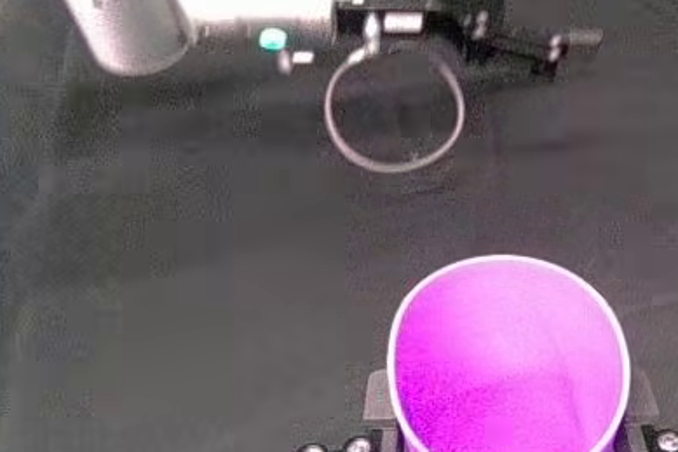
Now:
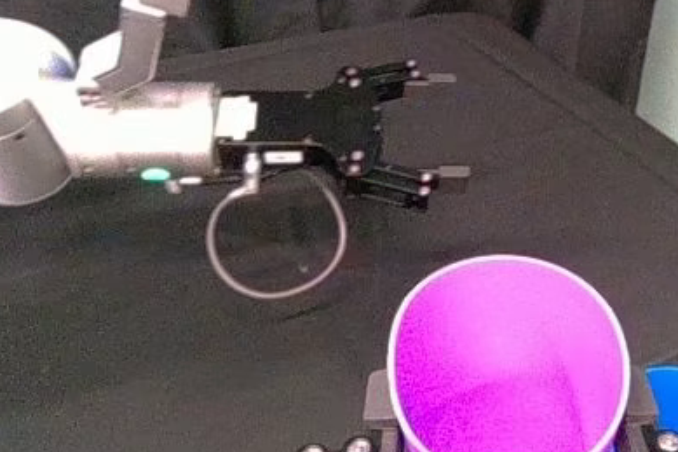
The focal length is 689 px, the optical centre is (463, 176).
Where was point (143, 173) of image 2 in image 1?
[262, 36]
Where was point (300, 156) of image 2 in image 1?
[420, 21]
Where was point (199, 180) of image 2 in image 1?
[312, 57]
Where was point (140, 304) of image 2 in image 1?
[252, 185]
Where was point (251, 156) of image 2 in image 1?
[371, 19]
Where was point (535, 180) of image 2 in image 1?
[649, 79]
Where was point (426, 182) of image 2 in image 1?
[555, 46]
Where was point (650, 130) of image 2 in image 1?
out of view
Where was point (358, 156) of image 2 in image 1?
[483, 17]
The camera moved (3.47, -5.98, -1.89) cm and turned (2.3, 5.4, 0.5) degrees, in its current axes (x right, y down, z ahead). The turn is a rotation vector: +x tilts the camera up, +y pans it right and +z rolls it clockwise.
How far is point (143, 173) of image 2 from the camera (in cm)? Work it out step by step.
In image 1: (262, 36)
Lens distortion: small
Corrected for the turn = (262, 36) rotated by (-2.3, -5.4, -0.5) degrees = (190, 63)
Parallax in y = 63 - 173 = -110 px
Pixels from centre = 63 - 176 = -113 px
Depth = (focal length * move down - pixels from centre * move ahead) / parallax = (689 * (-5.98) - (-113) * (-1.89)) / (-110) = (-4120.22 - 213.57) / (-110) = -4333.79 / (-110) = 39.4 cm
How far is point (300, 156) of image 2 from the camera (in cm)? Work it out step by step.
In image 1: (420, 21)
Lens distortion: small
Corrected for the turn = (420, 21) rotated by (-2.3, -5.4, -0.5) degrees = (354, 49)
Parallax in y = 49 - 156 = -107 px
Pixels from centre = 49 - 176 = -127 px
Depth = (focal length * move down - pixels from centre * move ahead) / parallax = (689 * (-5.98) - (-127) * (-1.89)) / (-107) = (-4120.22 - 240.03) / (-107) = -4360.25 / (-107) = 40.8 cm
